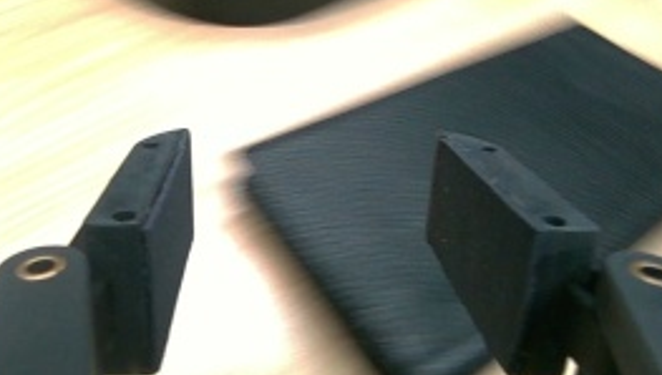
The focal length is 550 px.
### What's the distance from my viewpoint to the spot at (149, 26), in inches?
9.9 inches

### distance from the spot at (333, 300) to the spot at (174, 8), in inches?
6.6 inches

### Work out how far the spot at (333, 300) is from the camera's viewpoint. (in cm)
16.7 centimeters

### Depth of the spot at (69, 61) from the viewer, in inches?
8.8 inches

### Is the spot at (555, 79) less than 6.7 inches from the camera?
no

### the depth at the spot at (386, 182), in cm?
19.9 centimeters

